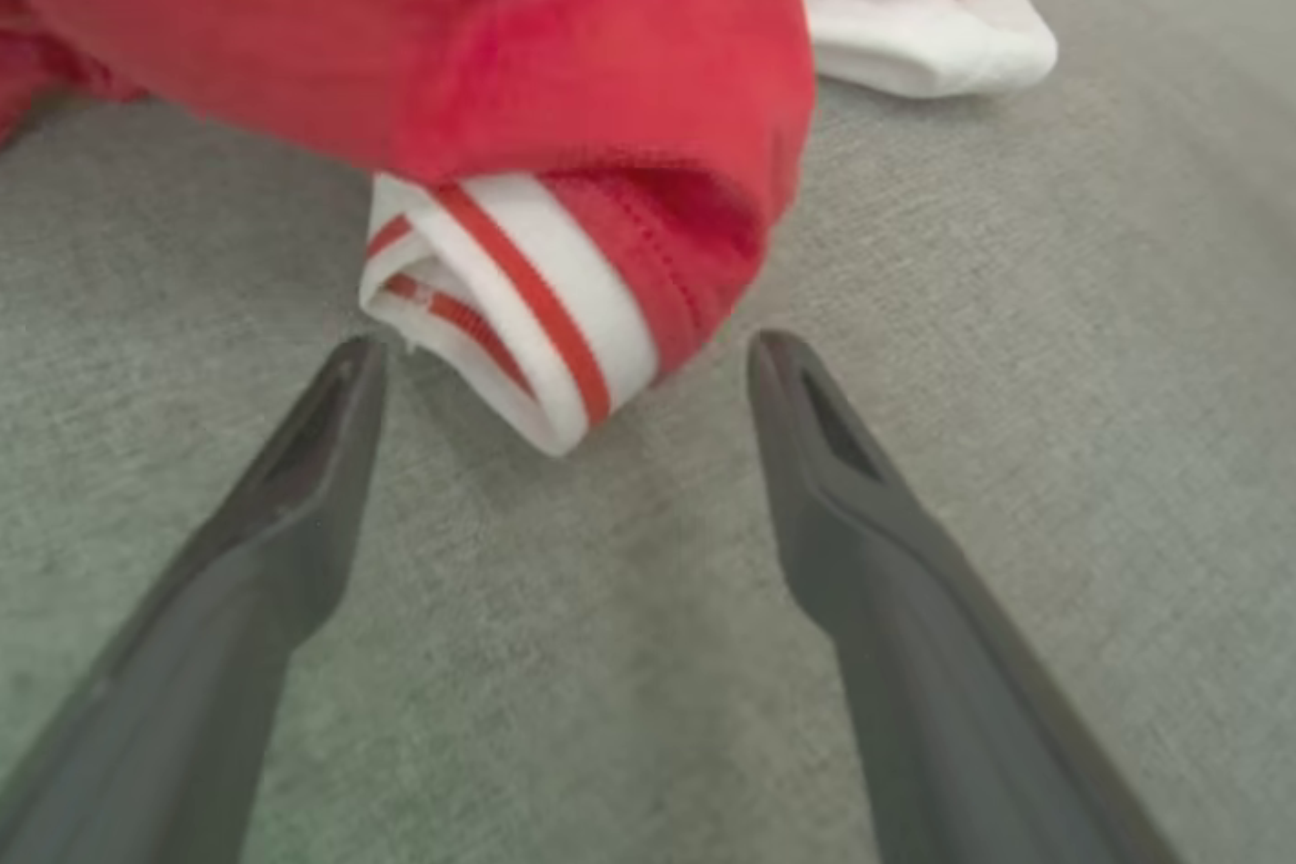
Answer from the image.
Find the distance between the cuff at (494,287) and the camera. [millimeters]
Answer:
About 102 mm from the camera.
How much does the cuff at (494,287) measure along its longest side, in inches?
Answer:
My estimate is 1.7 in.
